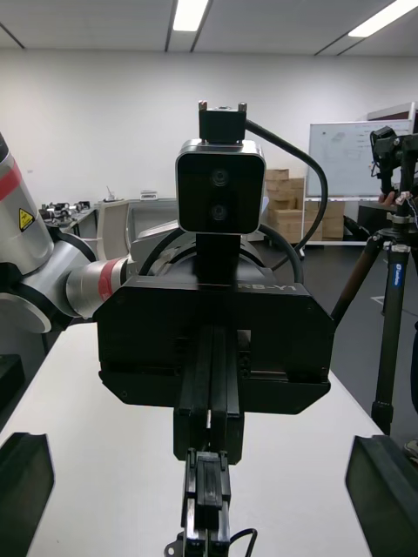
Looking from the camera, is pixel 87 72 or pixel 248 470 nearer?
pixel 248 470

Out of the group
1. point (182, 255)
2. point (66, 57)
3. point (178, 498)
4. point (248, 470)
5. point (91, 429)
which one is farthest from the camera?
point (66, 57)

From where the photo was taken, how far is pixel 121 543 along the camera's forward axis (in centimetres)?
45.2

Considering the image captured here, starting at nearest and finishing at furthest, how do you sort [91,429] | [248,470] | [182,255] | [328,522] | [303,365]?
[303,365]
[182,255]
[328,522]
[248,470]
[91,429]

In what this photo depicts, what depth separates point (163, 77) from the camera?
482.2cm

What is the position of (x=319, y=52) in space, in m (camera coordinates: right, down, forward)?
(1.670, -3.301, 4.919)

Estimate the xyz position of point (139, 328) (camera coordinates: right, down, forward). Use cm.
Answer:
(-3.2, 2.4, 16.9)

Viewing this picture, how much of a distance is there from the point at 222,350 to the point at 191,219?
0.225ft

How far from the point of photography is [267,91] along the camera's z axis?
4.982 m

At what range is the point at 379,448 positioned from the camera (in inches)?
3.50

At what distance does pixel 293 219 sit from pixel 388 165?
13.572 ft

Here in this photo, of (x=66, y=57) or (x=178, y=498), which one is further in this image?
(x=66, y=57)

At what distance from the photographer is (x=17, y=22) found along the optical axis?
3.891 meters

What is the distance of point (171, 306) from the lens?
0.540 ft

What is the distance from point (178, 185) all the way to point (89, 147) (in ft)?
17.767

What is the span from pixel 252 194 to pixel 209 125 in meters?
0.040

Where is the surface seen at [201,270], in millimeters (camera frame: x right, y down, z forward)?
(-1, -5, 194)

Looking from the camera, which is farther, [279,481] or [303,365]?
[279,481]

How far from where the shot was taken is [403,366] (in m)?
2.234

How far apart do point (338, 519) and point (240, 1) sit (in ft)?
14.565

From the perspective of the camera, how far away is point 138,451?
606 mm

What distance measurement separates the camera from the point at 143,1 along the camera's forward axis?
347.4cm

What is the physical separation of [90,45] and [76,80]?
48.3 cm
